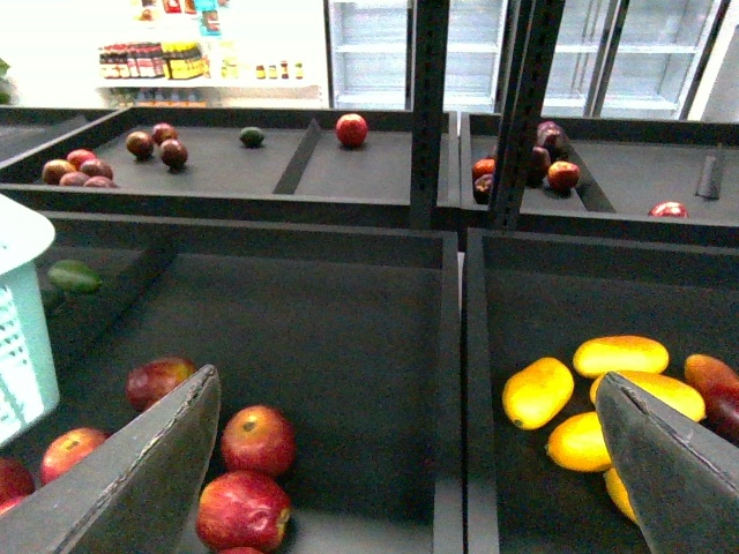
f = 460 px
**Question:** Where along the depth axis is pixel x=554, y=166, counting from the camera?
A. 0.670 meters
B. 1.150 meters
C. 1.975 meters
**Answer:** B

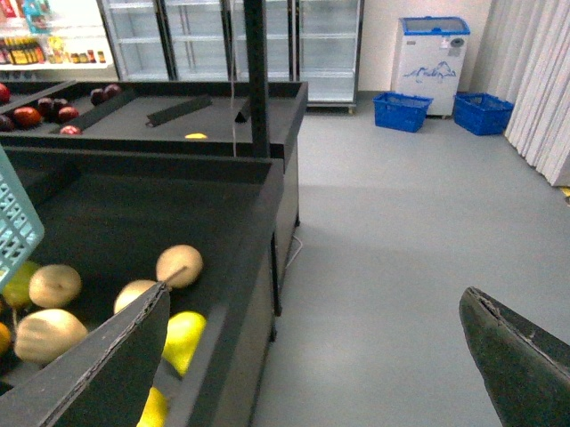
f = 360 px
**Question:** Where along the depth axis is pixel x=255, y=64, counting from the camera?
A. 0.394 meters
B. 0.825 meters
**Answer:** B

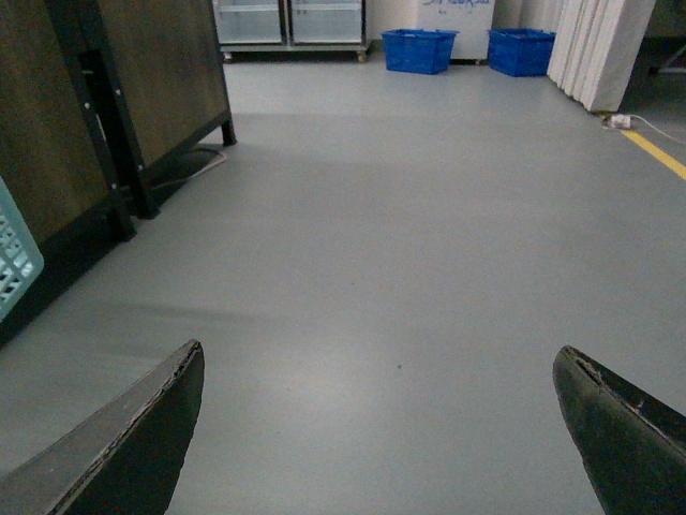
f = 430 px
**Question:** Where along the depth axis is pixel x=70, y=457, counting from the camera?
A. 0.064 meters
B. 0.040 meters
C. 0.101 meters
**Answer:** A

